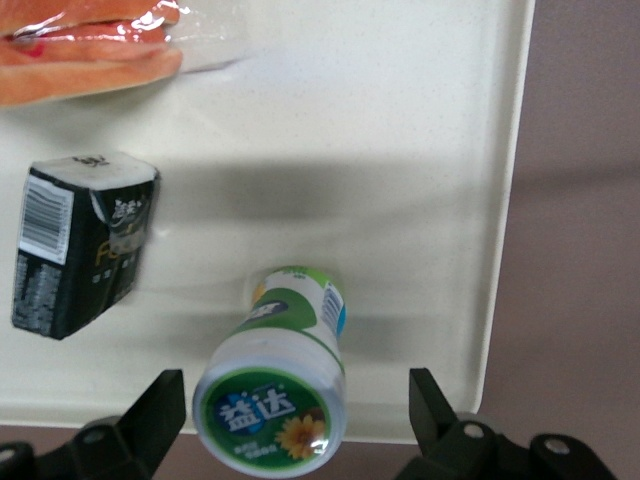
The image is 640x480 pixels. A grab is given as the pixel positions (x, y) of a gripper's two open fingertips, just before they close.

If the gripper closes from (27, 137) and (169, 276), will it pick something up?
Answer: Yes

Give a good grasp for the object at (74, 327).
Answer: [[31, 160], [156, 300]]

